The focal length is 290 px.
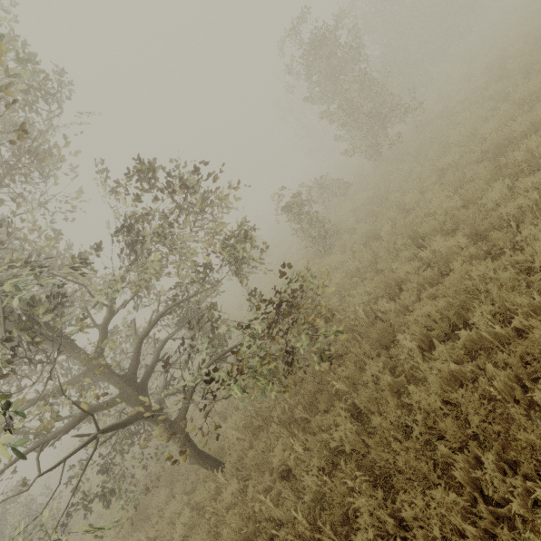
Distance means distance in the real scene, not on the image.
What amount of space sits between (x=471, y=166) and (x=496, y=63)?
7.13m

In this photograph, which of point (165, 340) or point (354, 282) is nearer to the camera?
point (165, 340)

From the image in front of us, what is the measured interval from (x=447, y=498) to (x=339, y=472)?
55.7 inches

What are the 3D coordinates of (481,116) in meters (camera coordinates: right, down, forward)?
(6.47, -4.70, 8.70)

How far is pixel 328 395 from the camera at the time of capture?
518cm

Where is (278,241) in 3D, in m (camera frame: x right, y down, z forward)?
(0.69, -2.36, 24.09)

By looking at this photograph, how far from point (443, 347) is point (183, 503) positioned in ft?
22.4

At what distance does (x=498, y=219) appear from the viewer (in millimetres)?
5092

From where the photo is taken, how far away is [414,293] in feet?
18.8

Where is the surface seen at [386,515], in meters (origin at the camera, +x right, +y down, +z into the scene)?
(1.31, 2.76, 3.23)

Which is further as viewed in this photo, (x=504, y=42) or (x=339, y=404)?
(x=504, y=42)

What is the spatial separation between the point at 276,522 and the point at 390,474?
219 cm

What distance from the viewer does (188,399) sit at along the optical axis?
5883 mm

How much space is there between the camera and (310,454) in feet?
16.1

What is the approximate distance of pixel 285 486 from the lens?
194 inches

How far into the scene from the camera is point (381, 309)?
20.0 feet

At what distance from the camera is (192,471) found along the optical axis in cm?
774

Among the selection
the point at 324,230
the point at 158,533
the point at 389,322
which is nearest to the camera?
the point at 389,322

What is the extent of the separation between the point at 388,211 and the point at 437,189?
147cm

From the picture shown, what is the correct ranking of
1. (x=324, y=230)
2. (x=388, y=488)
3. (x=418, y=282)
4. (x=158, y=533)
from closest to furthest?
(x=388, y=488)
(x=418, y=282)
(x=158, y=533)
(x=324, y=230)

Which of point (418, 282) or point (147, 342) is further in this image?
point (147, 342)
